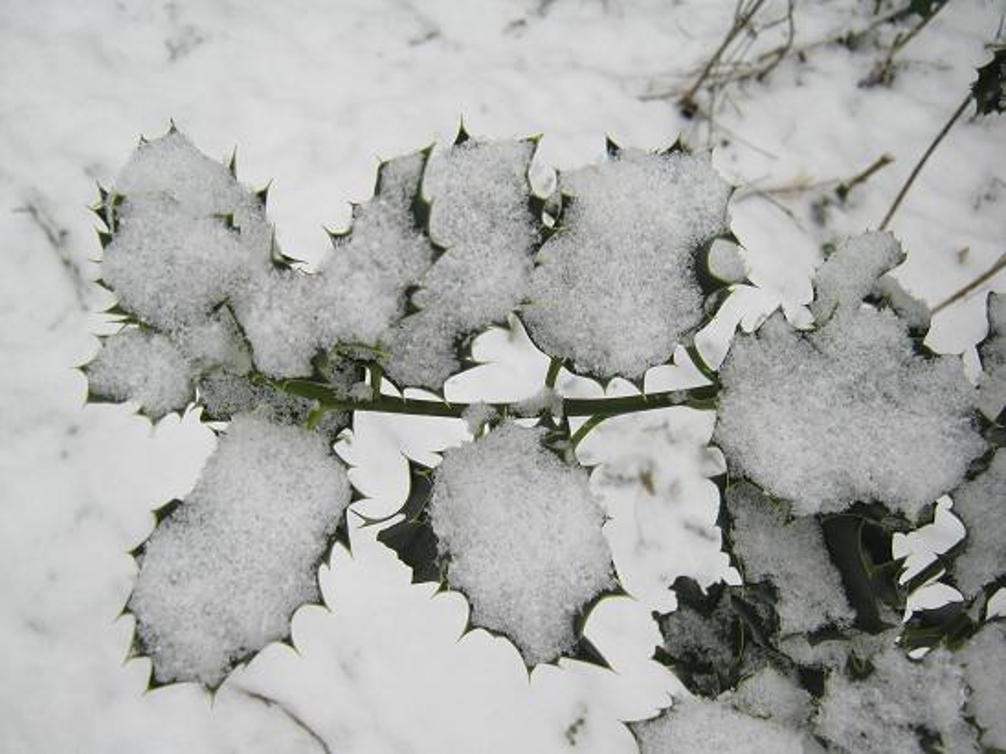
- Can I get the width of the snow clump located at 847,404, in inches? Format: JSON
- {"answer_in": 2.4}
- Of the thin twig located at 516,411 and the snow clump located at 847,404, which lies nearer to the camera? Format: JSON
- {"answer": "snow clump"}
